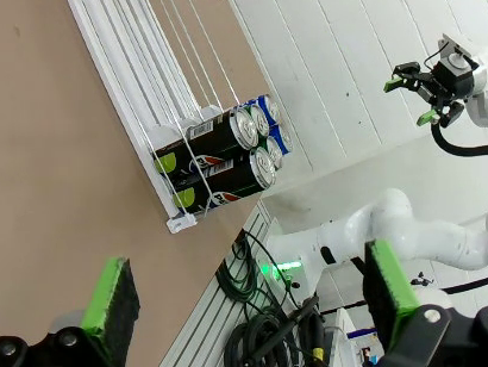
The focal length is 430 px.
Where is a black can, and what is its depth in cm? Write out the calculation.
Location: (219, 140)
Edge pixels: (156, 168), (253, 124)
Apparent size = sqrt((253 - 156)**2 + (168 - 124)**2) = 107 px
Physical size ~ 14.2 cm
Depth = focal length * physical size / apparent size = 430 * 14.2 / 107 = 57.1 cm
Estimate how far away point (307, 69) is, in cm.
211.1
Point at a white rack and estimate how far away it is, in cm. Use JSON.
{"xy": [152, 98], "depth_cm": 62.5}
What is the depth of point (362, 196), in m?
2.261
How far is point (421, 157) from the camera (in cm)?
212.3
